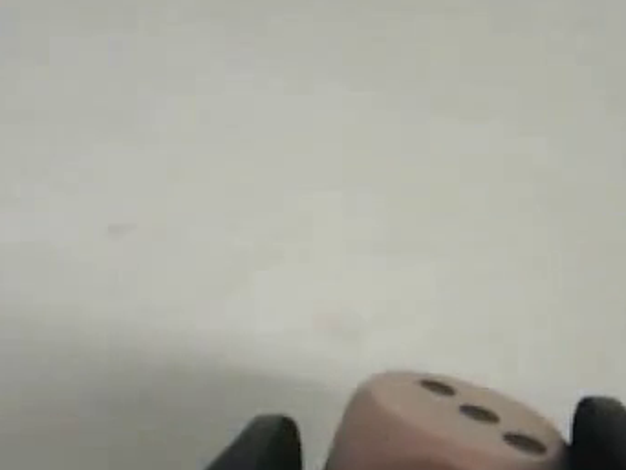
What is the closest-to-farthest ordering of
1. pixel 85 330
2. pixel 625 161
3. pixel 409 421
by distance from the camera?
pixel 409 421, pixel 85 330, pixel 625 161

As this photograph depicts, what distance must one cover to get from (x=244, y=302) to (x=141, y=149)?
1.81 inches

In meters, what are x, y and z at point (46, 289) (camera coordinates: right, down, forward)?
(-0.064, 0.013, 0.225)

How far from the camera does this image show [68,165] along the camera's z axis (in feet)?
0.752

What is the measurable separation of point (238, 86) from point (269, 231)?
38 mm

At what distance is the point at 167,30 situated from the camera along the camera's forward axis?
23.6 cm

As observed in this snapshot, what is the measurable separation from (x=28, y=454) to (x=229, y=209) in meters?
0.075

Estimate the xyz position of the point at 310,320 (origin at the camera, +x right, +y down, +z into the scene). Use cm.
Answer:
(-0.1, 2.2, 23.3)

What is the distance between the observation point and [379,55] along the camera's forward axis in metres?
0.243

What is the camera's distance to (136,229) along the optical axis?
230 mm

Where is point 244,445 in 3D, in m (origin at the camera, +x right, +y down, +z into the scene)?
(-0.008, 0.024, 0.105)

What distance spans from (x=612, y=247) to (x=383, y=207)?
6.6cm

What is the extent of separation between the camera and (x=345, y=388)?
0.232 meters

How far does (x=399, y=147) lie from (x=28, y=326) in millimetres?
103

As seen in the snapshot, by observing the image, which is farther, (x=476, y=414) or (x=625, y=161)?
(x=625, y=161)

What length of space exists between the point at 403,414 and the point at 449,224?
0.137m

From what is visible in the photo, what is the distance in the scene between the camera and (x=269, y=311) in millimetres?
232

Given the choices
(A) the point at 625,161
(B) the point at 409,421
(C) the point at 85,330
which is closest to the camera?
(B) the point at 409,421

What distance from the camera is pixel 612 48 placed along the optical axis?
25.2 cm

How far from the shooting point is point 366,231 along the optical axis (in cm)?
23.7

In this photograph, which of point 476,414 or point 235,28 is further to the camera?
point 235,28

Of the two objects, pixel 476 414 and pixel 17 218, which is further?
pixel 17 218

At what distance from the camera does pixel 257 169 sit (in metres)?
0.235
